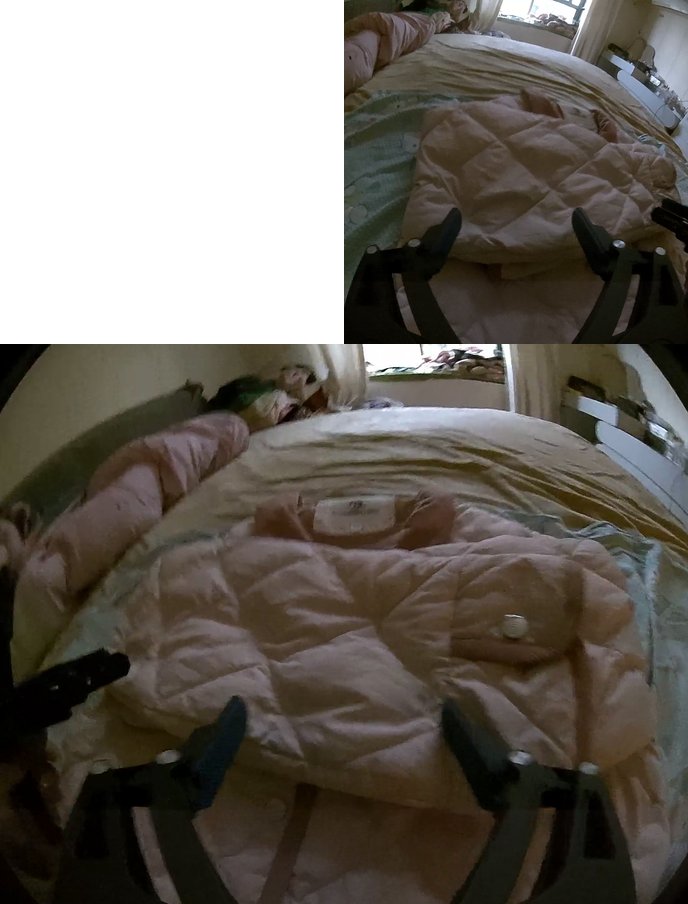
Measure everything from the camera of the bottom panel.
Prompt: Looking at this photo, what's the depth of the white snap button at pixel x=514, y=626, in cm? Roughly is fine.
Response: It's 12 centimeters away.

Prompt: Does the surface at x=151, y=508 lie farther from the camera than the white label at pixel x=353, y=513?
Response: yes

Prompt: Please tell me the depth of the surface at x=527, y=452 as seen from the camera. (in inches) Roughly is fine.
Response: Somewhere near 17 inches.

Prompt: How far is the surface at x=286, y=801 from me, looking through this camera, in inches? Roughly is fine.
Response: Roughly 5 inches from the viewpoint.

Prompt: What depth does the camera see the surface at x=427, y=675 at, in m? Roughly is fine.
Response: It's roughly 0.13 meters from the lens.

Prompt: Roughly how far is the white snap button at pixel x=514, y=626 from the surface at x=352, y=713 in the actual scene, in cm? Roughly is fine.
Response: Straight line: 9 centimeters.

